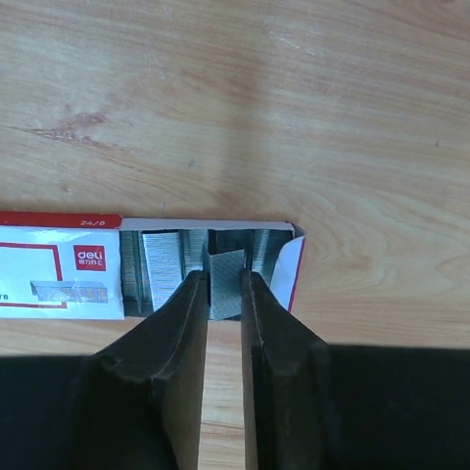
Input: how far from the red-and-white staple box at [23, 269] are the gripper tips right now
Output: Approximately 0.062 m.
